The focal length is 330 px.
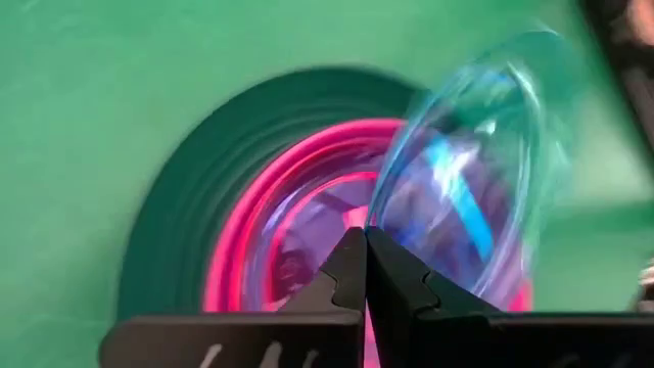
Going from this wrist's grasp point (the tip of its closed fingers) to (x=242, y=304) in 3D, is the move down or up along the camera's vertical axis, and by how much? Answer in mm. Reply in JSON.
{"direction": "down", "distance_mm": 41}

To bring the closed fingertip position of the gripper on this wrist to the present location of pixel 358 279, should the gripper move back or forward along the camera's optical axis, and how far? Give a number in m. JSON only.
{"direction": "back", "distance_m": 0.039}

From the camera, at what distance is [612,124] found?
0.417 meters

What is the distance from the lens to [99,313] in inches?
6.43

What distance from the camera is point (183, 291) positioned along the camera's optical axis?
0.575 feet

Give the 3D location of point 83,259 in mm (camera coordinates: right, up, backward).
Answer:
(-123, -36, -163)

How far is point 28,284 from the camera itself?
0.153 metres

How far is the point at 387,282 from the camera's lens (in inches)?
2.86

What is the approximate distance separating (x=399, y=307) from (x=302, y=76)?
19.3 cm

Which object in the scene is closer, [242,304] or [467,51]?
[242,304]

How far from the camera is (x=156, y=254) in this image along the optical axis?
6.91 inches

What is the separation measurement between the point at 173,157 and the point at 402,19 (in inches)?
8.41

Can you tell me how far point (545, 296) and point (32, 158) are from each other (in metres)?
0.414

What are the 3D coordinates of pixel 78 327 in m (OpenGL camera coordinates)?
(-0.122, -0.068, -0.159)

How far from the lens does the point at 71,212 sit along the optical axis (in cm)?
16.3

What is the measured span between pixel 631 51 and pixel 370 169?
16.16 inches

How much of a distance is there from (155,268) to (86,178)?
5.8 centimetres

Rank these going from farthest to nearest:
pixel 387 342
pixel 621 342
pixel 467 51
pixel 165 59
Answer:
pixel 467 51, pixel 165 59, pixel 387 342, pixel 621 342

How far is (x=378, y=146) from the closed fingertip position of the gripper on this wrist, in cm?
11.0

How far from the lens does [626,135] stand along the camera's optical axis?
426 mm

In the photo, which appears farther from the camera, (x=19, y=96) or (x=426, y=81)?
(x=426, y=81)

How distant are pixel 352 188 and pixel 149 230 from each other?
0.114 meters

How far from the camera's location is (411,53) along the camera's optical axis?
276 millimetres

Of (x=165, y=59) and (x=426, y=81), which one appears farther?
(x=426, y=81)

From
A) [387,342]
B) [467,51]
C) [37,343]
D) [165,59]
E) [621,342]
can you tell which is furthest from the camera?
[467,51]

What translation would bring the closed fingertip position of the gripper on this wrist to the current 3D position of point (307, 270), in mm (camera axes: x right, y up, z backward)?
(-23, -26, -71)

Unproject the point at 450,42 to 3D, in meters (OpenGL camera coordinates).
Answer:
(0.109, 0.131, -0.299)
